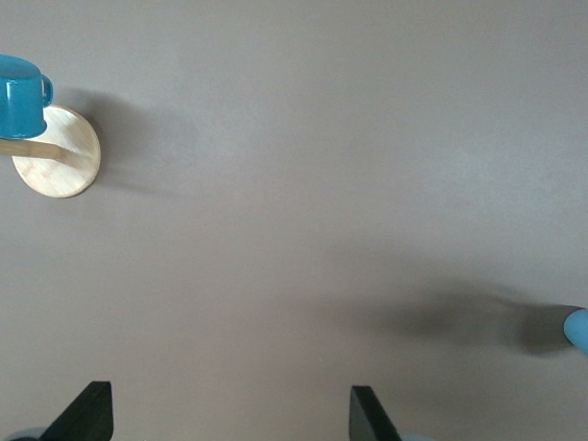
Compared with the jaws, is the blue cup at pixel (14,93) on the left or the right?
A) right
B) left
B
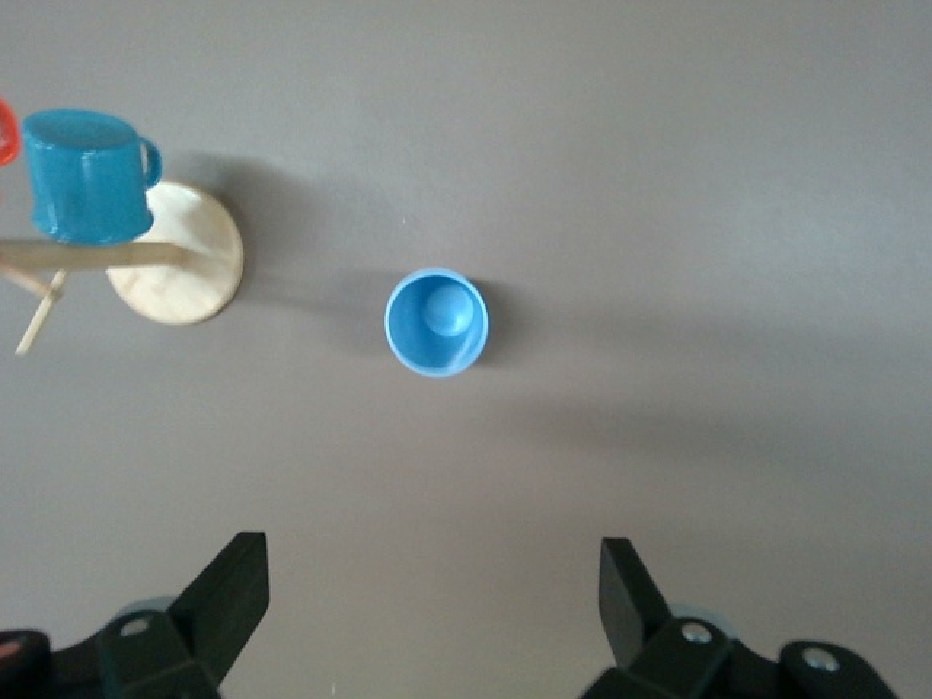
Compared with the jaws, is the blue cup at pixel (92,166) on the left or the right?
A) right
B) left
B
